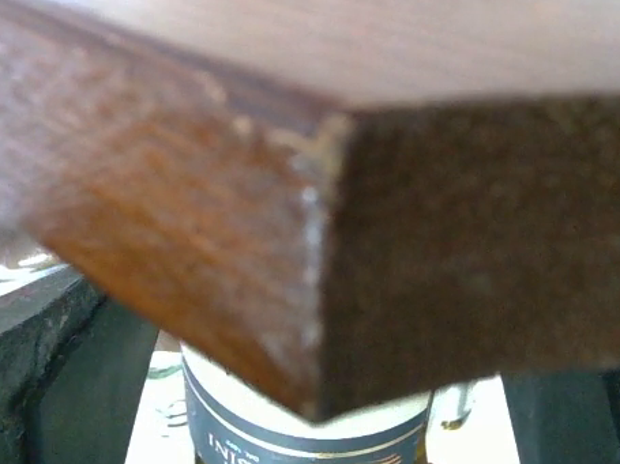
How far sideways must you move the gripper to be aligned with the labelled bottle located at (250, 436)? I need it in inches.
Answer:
0.6 left
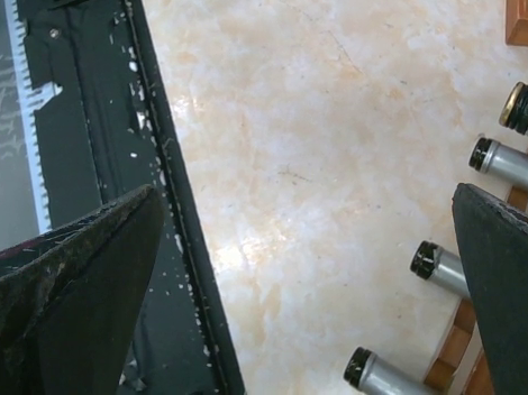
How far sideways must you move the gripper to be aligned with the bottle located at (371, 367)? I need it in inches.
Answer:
1.6 right
